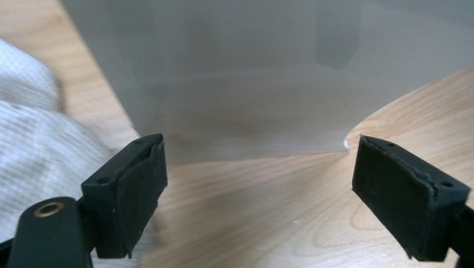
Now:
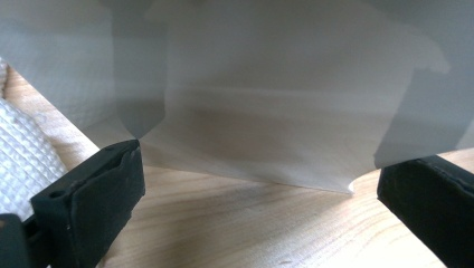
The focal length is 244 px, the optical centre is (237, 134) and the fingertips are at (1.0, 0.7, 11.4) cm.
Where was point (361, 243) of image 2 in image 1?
[357, 204]
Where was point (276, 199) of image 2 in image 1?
[284, 171]
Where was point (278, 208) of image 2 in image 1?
[287, 179]
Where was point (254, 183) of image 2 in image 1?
[263, 160]
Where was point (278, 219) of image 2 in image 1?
[288, 189]
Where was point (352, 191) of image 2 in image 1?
[348, 148]
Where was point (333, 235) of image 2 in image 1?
[333, 198]
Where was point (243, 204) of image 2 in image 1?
[257, 181]
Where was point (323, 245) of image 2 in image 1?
[326, 207]
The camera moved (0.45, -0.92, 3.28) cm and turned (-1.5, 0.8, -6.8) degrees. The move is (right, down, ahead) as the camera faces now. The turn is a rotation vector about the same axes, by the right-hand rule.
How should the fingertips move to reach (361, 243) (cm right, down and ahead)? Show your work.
Match in image 1: (357, 204)
Lens distortion: small
Without the rotation = (357, 204) rotated by (1.5, -0.8, 6.8) degrees = (343, 210)
Parallax in y = 210 − 243 = -33 px
Pixels from centre = 210 − 134 = 76 px
Depth = (focal length × move down − pixels from centre × move ahead) / parallax = (244 × (-0.92) − 76 × 3.28) / (-33) = (-224.48 − 249.28) / (-33) = -473.76 / (-33) = 14.4 cm
Right of the camera ≈ 7.5 cm
Down from the camera ≈ 6.5 cm
From the fingertips = (right, down, depth) − fingertips = (7.5, 6.5, 14.4) − (1.0, 0.7, 11.4) = (6.5, 5.8, 3.0) cm
If I closed now, would that point be between the fingertips? no
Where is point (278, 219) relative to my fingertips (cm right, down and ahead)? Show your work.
Match in image 1: (288, 189)
Lens distortion: small
Without the rotation = (288, 189) rotated by (1.5, -0.8, 6.8) degrees = (278, 188)
Parallax in y = 188 − 219 = -31 px
Pixels from centre = 188 − 134 = 54 px
Depth = (focal length × move down − pixels from centre × move ahead) / parallax = (244 × (-0.92) − 54 × 3.28) / (-31) = (-224.48 − 177.12) / (-31) = -401.6 / (-31) = 13.0 cm
Right of the camera = (x − centre x) × depth / focal length = (278 − 237) × 13.0 / 244 = 2.2 cm
Down from the camera = (y − centre y) × depth / focal length = (219 − 134) × 13.0 / 244 = 4.5 cm
From the fingertips = (right, down, depth) − fingertips = (2.2, 4.5, 13.0) − (1.0, 0.7, 11.4) = (1.2, 3.8, 1.6) cm
If I closed now, would that point be between the fingertips? no
